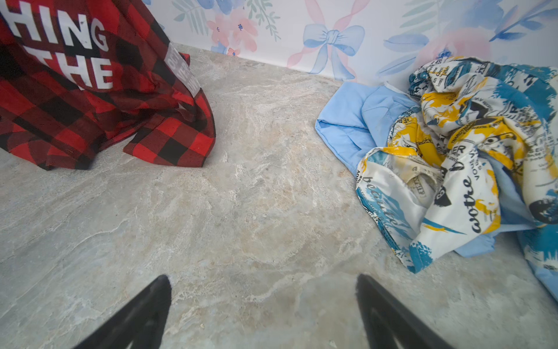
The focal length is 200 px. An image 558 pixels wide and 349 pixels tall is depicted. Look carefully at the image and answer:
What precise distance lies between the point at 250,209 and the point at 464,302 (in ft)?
1.021

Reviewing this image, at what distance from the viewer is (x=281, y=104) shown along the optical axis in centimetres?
45.2

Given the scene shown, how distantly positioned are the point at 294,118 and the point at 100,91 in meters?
0.332

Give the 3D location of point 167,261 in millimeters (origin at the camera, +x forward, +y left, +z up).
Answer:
(266, 133, -112)

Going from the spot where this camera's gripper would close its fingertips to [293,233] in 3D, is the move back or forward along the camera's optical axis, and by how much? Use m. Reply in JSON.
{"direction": "forward", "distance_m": 0.200}

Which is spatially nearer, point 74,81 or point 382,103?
point 74,81

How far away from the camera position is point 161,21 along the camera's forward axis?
22.52 inches

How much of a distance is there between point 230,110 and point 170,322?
0.358 meters

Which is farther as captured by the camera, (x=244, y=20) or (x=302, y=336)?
(x=244, y=20)

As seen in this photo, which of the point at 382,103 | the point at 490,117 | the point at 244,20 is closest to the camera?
the point at 490,117

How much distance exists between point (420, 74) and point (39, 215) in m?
0.734

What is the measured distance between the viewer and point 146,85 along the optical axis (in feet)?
0.967

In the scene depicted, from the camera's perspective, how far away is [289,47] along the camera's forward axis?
524 mm

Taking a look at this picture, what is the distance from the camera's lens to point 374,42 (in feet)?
1.521

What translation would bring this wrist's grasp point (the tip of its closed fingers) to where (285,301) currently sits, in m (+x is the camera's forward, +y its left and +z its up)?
(0.154, -0.026, -0.102)

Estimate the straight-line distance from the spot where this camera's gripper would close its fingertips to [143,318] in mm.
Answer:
51

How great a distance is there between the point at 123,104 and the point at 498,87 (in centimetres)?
56.5

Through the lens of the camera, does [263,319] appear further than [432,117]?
No

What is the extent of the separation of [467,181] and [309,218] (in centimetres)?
19.5

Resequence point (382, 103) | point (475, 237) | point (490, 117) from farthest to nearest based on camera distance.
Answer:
1. point (382, 103)
2. point (475, 237)
3. point (490, 117)

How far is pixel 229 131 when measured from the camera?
0.398m

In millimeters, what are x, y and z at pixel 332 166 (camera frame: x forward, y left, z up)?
(365, -124, 11)

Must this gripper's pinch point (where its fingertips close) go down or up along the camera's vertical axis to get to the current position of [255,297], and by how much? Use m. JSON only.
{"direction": "down", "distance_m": 0.098}

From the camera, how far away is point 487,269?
28.2cm

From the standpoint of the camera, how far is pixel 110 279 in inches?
9.89

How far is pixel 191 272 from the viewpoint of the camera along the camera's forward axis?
0.260m

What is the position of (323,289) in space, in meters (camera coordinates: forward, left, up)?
(0.258, -0.075, -0.143)
